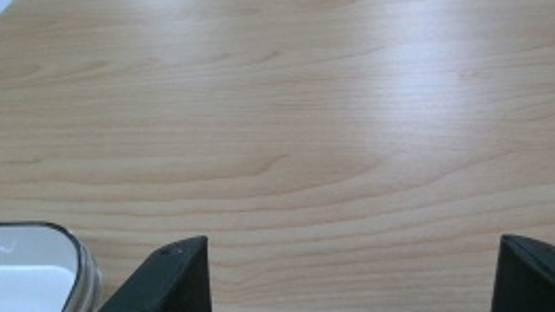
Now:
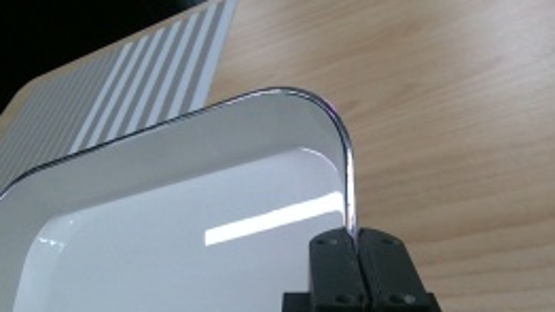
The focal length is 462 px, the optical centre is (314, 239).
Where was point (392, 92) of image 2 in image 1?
[137, 61]
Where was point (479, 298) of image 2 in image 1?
[100, 232]
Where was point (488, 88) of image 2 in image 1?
[204, 76]
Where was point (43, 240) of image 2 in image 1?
out of view
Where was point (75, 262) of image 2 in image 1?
out of view
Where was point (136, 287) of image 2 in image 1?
out of view
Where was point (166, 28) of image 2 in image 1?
out of view
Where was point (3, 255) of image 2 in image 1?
out of view
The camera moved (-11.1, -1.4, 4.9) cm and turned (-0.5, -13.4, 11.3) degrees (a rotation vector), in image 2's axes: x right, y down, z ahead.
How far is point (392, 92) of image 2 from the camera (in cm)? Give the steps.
Same point in image 1: (137, 61)
Lens distortion: small
Corrected for the turn = (137, 61) rotated by (0.5, 13.4, -11.3) degrees = (223, 94)
Parallax in x = 223 - 392 = -169 px
Pixels from centre = 223 - 314 = -91 px
Depth = (focal length × move right - pixels from centre × move ahead) / parallax = (462 × (-11.1) - (-91) × 4.9) / (-169) = (-5128.2 - (-445.9)) / (-169) = -4682.3 / (-169) = 27.7 cm
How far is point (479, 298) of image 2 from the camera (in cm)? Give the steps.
Same point in image 1: (100, 232)
Lens distortion: small
Corrected for the turn = (100, 232) rotated by (0.5, 13.4, -11.3) degrees = (222, 257)
Parallax in x = 222 - 479 = -257 px
Pixels from centre = 222 - 314 = -92 px
Depth = (focal length × move right - pixels from centre × move ahead) / parallax = (462 × (-11.1) - (-92) × 4.9) / (-257) = (-5128.2 - (-450.8)) / (-257) = -4677.4 / (-257) = 18.2 cm
